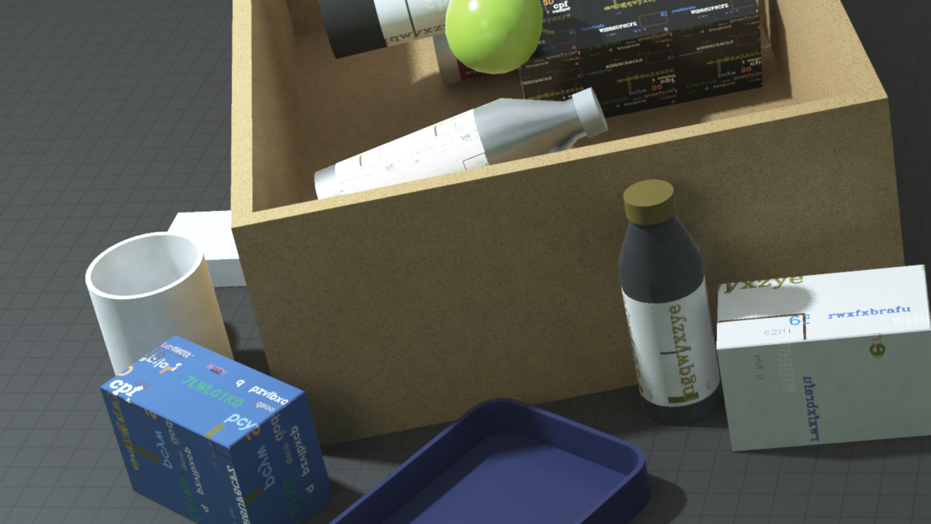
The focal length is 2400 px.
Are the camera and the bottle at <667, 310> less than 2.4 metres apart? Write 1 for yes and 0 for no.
1
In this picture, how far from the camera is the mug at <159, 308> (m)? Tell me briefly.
1.54 metres, roughly.
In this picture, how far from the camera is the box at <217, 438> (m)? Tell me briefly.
It's about 1.41 metres away.
